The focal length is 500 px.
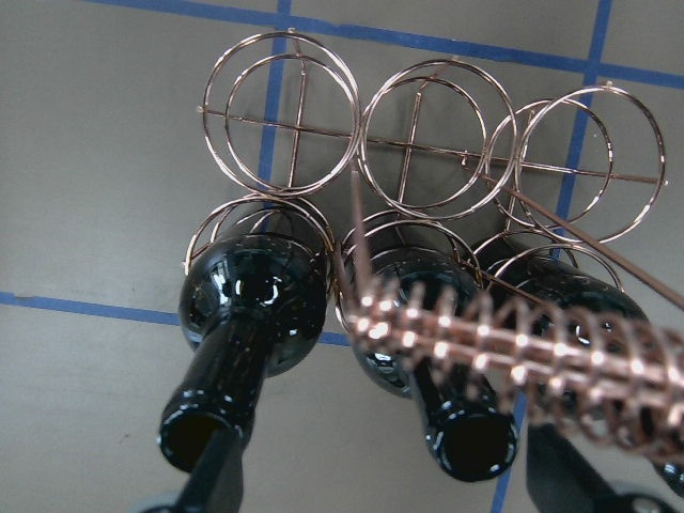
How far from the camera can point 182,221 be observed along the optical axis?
391mm

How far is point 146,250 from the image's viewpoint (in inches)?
15.55

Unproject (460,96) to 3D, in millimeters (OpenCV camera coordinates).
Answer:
(88, -121, 376)

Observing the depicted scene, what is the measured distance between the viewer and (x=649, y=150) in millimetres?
387

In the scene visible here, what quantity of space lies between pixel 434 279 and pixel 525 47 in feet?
0.759

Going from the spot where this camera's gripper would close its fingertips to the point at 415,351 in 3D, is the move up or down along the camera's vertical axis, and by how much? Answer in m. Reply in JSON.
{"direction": "up", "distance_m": 0.030}

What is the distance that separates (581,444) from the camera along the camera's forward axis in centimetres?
43.7

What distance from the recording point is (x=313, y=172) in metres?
0.386

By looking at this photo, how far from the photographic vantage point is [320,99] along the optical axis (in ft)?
1.232

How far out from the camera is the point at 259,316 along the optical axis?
0.668 ft

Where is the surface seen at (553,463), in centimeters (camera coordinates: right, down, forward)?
(5.4, 5.3, 12.7)

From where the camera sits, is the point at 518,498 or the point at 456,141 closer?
the point at 456,141

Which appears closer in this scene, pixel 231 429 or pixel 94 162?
pixel 231 429

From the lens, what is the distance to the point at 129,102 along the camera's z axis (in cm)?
37.3

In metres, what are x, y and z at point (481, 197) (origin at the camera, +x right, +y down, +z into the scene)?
(0.107, -0.046, 0.389)

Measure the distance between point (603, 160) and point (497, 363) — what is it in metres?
0.313

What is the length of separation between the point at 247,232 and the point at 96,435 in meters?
0.290

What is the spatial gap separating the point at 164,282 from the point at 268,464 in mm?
181

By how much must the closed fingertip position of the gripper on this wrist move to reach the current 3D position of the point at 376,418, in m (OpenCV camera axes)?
(0.016, 0.081, 0.266)

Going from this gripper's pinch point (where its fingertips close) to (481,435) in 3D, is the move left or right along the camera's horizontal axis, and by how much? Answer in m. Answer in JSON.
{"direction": "right", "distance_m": 0.030}

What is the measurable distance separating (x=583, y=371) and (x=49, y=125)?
39.6 cm

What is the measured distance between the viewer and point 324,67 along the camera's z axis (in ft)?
1.196

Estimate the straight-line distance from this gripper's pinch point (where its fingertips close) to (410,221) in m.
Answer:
0.193

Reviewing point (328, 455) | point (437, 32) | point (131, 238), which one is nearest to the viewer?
point (437, 32)

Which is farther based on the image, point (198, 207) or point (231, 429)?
point (198, 207)

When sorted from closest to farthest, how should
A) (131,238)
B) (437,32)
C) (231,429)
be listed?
1. (231,429)
2. (437,32)
3. (131,238)

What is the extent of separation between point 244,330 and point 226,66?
254 millimetres
